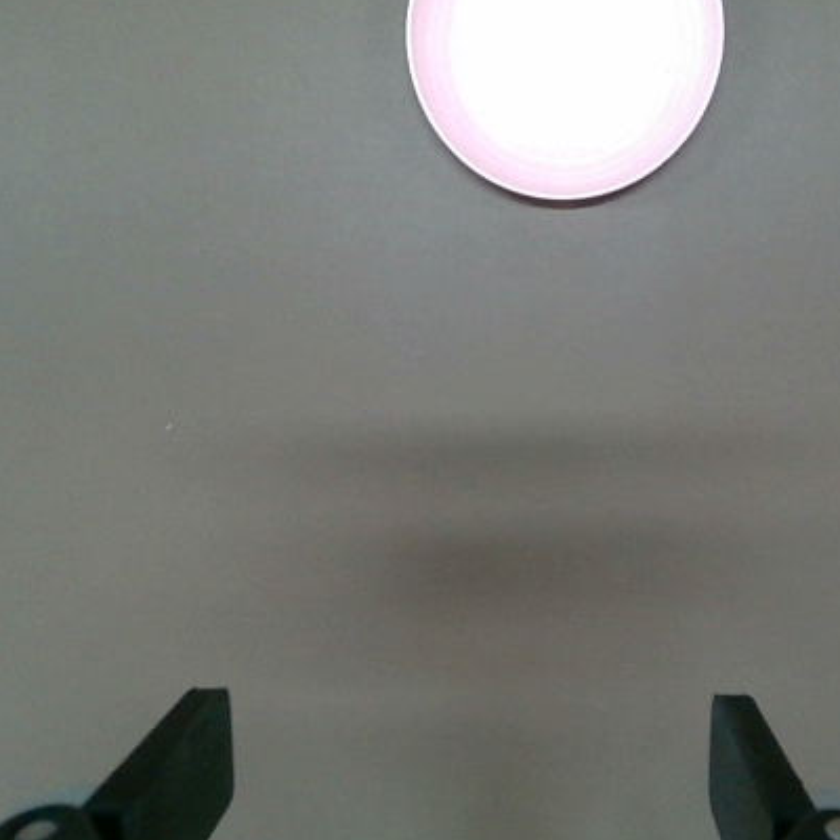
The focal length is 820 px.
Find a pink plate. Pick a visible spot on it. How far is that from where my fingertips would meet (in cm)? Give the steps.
Where the fingertips would meet: pixel (474, 709), depth ≈ 16.4 cm
Pink plate: pixel (563, 13), depth ≈ 51.9 cm
Forward = object depth - fingertip depth = 51.9 - 16.4 = 35.5 cm
Right of the fingertips ≈ 3.5 cm
Down from the fingertips ≈ -31.1 cm
Distance = √(forward² + right² + down²) = √(35.5² + 3.5² + (-31.1)²) = 47.3 cm
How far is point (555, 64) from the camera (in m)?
0.524
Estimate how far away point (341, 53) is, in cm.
53.1
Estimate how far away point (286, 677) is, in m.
0.609
